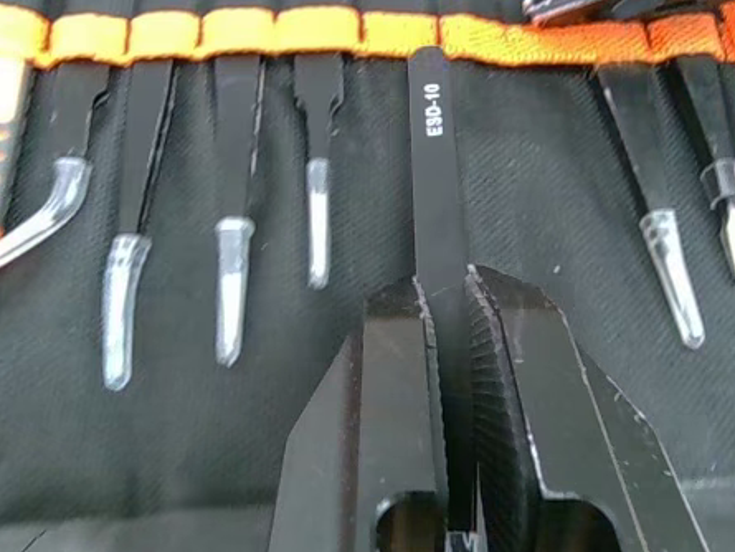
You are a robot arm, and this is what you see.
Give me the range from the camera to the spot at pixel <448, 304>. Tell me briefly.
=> About 10.2 cm.
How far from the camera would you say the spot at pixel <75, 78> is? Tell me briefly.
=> 13.3 cm or so.
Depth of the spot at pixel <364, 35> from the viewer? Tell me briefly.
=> Close to 13.9 cm.
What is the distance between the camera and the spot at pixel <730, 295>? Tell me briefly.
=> Roughly 12.6 cm.
